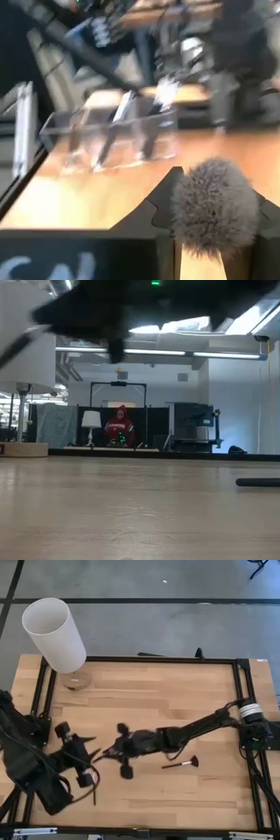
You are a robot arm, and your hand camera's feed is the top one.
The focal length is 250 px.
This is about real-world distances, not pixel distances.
how far the spot at 110,164 from the spot at 141,23
Reply in plain English. -> About 1.435 m, straight-line.
the spot at 263,191 or the spot at 22,197 nearer to camera
Reply in plain English. -> Should be the spot at 263,191.
Next, the distance between the spot at 263,191 and the spot at 22,197. Reply in plain English. -> I'd say 0.331 m.
The spot at 33,81 closer than the spot at 141,23? Return a boolean. -> true
depth from camera for the spot at 110,164
Reply in plain English. -> About 0.404 m from the camera.
Is the spot at 145,117 less than 0.5 m from the camera? Return a boolean. -> true
How far away does the spot at 39,122 sit from the point where this was shot? Reply in plain English. -> It's roughly 0.462 m from the lens.
